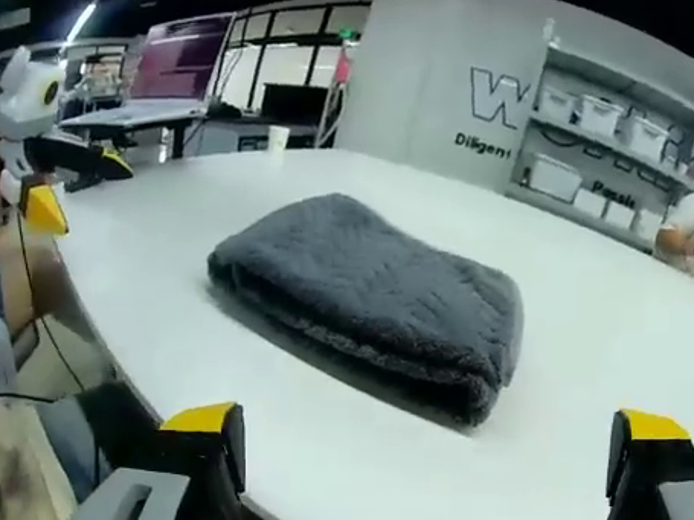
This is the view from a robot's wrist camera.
In the actual world, point [362, 156] is how far from point [231, 224]? Round it.
Answer:
~38 inches
Where along the depth axis is point [362, 156], counting from the camera? Round it.
Answer:
~50 inches
Give me the range from the camera to point [185, 35]. Round it.
Answer:
~24 inches
If I'm looking through this camera, how far away is point [443, 107]? Round it.
Answer:
~101 inches
Hey, which is nearer the camera, point [276, 444] or point [231, 224]?
Answer:
point [276, 444]
